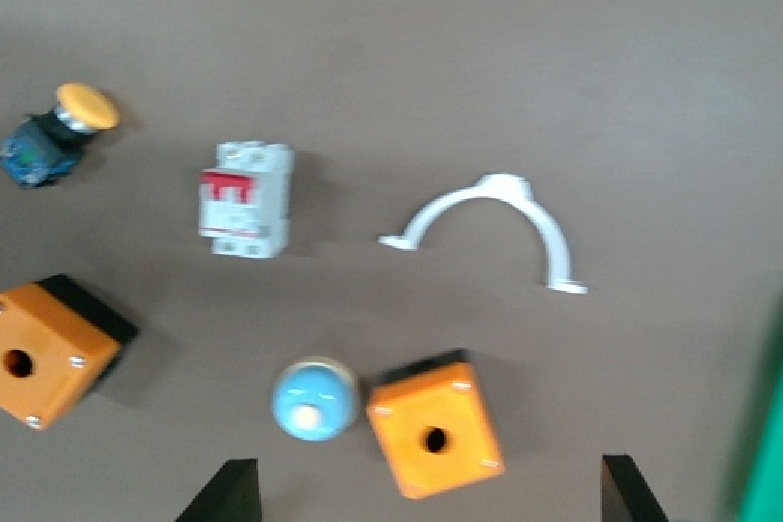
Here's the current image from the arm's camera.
left/right distance from the fingertips to the white breaker
Report lengths in centimeters. Round it.
Answer:
13 cm to the left
How far should the end effector advance along its axis to be level with the white breaker? Report lengths in centimeters. Round it.
Answer:
22 cm
